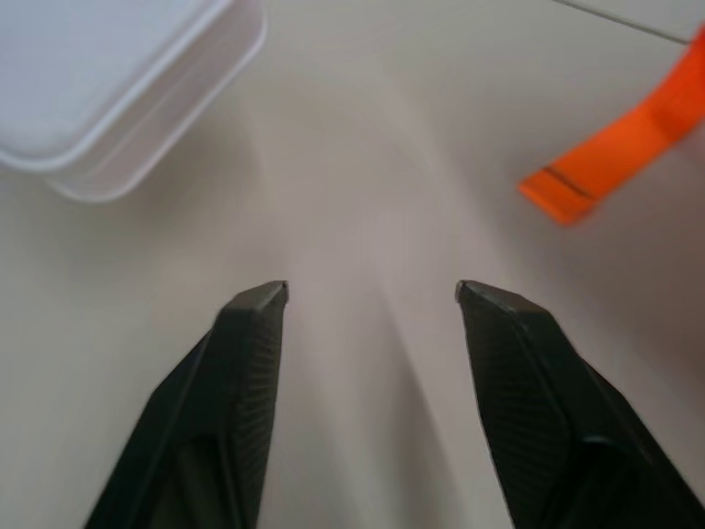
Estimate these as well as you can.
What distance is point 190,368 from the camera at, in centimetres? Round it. Approximately 6 centimetres.
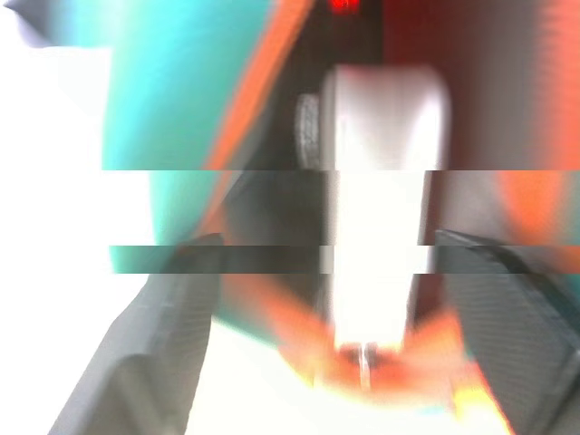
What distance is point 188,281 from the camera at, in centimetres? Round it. Approximately 7 centimetres.
